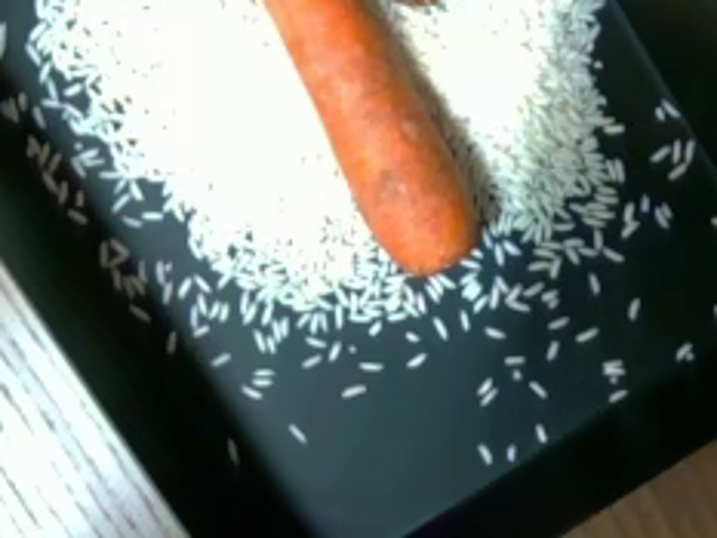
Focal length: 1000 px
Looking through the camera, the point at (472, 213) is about 10.6 inches away.
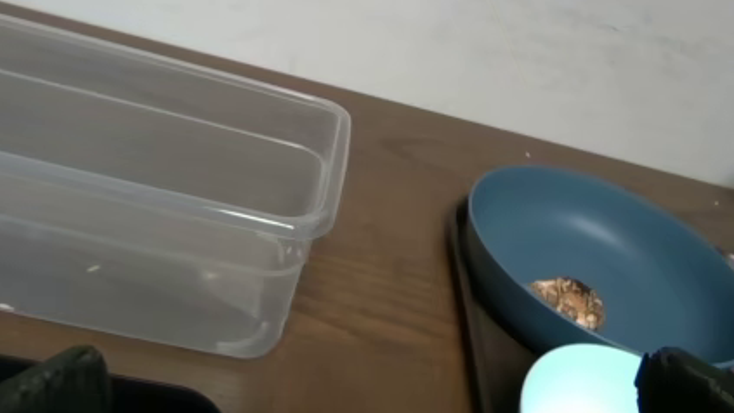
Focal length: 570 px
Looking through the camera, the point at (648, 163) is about 25.3 inches away.
